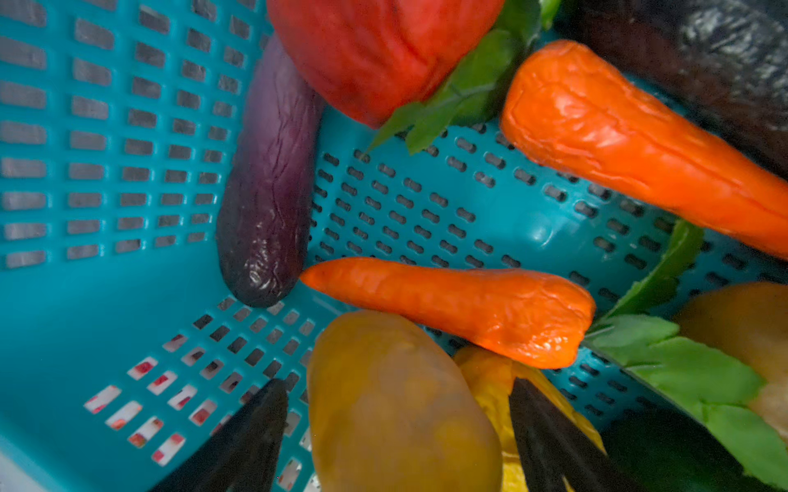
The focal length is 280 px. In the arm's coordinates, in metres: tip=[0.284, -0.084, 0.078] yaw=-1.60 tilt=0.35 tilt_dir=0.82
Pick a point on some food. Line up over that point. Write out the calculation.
Food: at (403, 433)
Going straight down, the gripper lands at: (395, 394)
Offset right in the picture: about 0.008 m
Offset up in the picture: about 0.008 m (as if seen from straight overhead; perspective puts the point's pixel below the landing spot)
Picture right, in the arm's axes = (cos(yaw), sin(yaw)) = (cos(-1.60), sin(-1.60)) = (-0.029, -1.000)
Picture up, in the arm's axes = (-sin(yaw), cos(yaw)) = (1.000, -0.029)
Move = offset right * picture right + offset up * picture up = 0.008 * (-0.029, -1.000) + 0.008 * (1.000, -0.029) = (0.008, -0.008) m
Target = tip + move = (0.284, -0.084) + (0.008, -0.008) = (0.292, -0.092) m
Length of the move = sqrt(0.008^2 + (-0.008)^2) = 0.011 m
Lined up before moving (within 0.02 m)? 0.011 < 0.02, so yes
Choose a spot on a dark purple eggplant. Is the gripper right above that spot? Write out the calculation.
Dark purple eggplant: at (266, 203)
Going straight down, the gripper lands at: (395, 394)
Offset right in the picture: about -0.066 m
Offset up in the picture: about 0.055 m
Picture right, in the arm's axes = (cos(yaw), sin(yaw)) = (cos(-1.60), sin(-1.60)) = (-0.029, -1.000)
Picture up, in the arm's axes = (-sin(yaw), cos(yaw)) = (1.000, -0.029)
Move = offset right * picture right + offset up * picture up = -0.066 * (-0.029, -1.000) + 0.055 * (1.000, -0.029) = (0.057, 0.064) m
Target = tip + move = (0.284, -0.084) + (0.057, 0.064) = (0.341, -0.020) m
Length of the move = sqrt(0.057^2 + 0.064^2) = 0.086 m
Lined up (within 0.02 m)? 0.086 >= 0.02, so no
